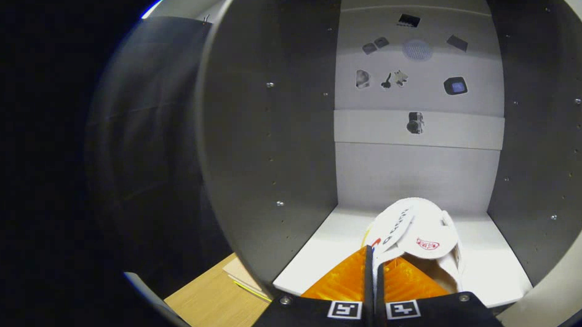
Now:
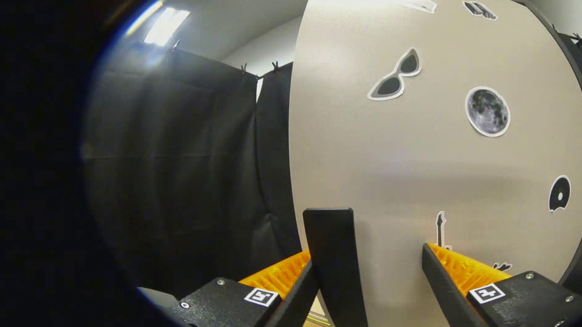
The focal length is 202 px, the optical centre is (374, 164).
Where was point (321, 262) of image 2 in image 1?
moved
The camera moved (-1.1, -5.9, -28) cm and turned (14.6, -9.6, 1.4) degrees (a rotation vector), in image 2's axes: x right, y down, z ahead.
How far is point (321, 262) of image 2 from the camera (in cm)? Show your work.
Same point in image 1: it moved, so can't triangulate
Depth ≈ 11.6 cm
